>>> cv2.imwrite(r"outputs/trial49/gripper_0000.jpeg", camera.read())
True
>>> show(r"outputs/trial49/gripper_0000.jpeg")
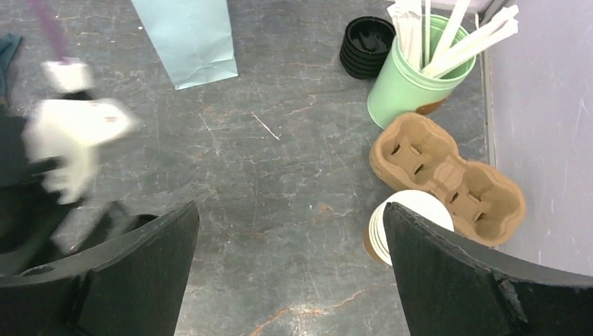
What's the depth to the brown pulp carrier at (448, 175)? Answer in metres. 0.450
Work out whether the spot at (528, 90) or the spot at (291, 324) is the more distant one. spot at (528, 90)
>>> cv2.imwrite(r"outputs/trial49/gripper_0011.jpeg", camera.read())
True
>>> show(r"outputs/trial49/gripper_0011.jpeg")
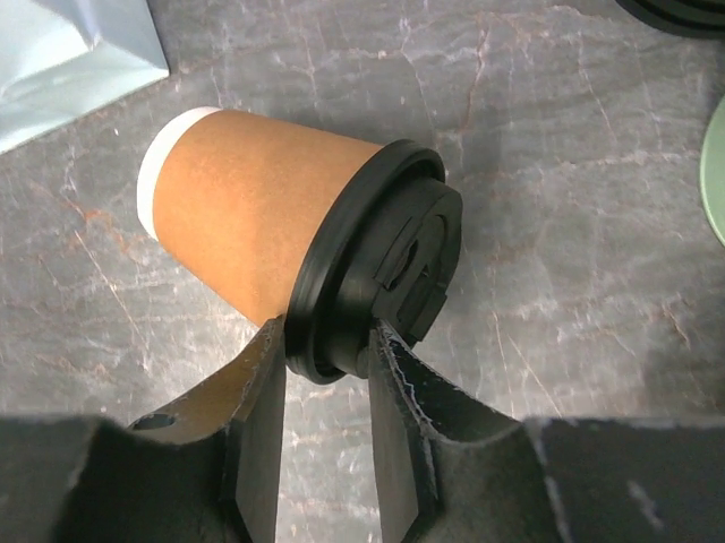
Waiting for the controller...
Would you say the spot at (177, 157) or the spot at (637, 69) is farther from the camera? spot at (637, 69)
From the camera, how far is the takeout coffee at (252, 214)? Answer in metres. 0.148
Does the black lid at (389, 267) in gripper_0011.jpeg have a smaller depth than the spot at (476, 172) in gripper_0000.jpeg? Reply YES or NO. YES
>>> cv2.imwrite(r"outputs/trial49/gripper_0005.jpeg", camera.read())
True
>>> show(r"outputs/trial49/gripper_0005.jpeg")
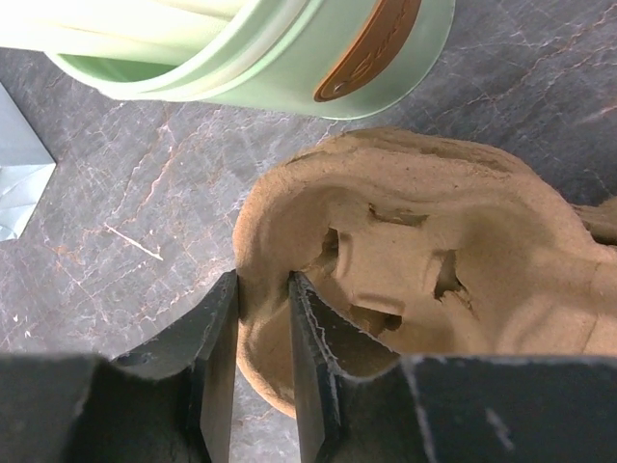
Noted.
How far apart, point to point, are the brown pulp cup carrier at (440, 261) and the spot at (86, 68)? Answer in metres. 0.132
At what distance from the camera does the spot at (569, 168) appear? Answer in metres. 0.199
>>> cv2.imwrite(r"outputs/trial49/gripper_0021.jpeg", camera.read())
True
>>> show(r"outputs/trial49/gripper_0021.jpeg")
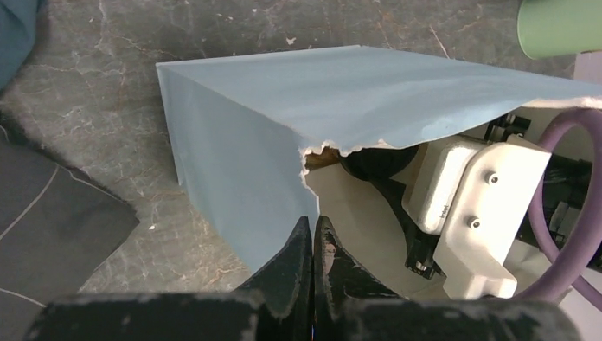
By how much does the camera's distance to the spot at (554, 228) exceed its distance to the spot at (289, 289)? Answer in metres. 0.116
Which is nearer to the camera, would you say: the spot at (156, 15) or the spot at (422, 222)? spot at (422, 222)
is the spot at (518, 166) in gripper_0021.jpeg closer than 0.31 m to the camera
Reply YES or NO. YES
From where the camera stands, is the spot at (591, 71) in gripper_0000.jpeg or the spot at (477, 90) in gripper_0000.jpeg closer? spot at (591, 71) in gripper_0000.jpeg
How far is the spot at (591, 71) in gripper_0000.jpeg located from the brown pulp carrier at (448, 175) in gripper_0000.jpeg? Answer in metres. 0.216
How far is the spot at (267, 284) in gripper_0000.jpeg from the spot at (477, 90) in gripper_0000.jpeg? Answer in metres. 0.495
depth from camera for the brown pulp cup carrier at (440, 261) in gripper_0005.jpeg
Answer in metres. 0.157
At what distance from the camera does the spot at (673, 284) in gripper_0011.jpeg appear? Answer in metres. 0.206
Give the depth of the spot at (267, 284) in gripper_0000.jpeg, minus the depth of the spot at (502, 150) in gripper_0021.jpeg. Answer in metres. 0.327
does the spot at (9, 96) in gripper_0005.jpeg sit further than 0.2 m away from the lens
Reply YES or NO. YES
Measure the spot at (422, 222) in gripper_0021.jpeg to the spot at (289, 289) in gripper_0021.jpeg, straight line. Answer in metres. 0.092
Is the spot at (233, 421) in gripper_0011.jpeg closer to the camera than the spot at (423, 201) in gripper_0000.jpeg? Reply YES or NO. YES
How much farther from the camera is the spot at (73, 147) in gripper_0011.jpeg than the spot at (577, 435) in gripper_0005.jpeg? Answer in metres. 0.210
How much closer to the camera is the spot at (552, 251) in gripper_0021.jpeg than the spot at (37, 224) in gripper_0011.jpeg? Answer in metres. 0.059
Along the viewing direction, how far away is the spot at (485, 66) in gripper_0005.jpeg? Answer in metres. 0.206
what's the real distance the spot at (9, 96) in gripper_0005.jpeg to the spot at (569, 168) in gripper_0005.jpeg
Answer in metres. 0.441
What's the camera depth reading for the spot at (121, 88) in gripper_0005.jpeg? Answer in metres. 0.100
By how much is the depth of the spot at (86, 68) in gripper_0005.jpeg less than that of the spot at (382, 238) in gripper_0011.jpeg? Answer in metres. 0.026
